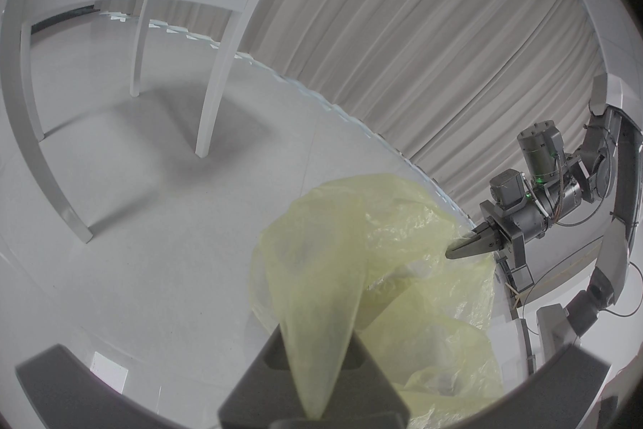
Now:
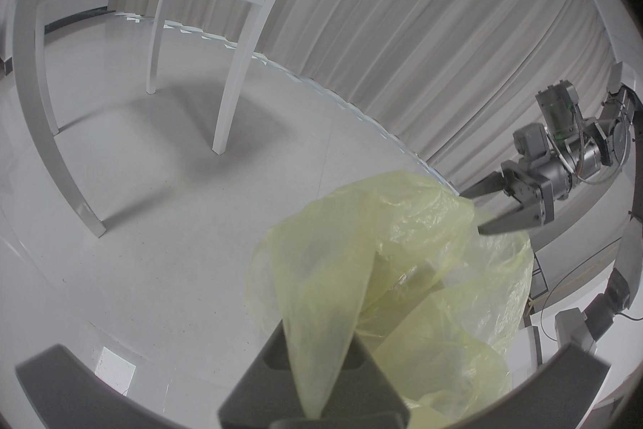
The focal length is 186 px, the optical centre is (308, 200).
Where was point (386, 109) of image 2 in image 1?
[370, 109]
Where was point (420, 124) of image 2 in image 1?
[404, 123]
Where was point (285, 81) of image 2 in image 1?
[270, 82]
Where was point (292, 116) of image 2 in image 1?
[275, 117]
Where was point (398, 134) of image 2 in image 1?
[381, 133]
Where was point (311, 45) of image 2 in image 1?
[296, 46]
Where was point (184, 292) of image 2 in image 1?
[171, 295]
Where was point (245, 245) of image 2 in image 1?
[229, 246]
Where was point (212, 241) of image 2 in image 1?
[197, 244]
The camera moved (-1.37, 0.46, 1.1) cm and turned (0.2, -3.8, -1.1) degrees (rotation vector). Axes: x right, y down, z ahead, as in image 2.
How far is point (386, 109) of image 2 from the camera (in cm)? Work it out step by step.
In image 1: (370, 109)
Lens distortion: too large to triangulate
Estimated depth ~ 123.3 cm
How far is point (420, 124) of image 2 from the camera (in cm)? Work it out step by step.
In image 1: (404, 123)
Lens distortion: too large to triangulate
Estimated depth ~ 124.1 cm
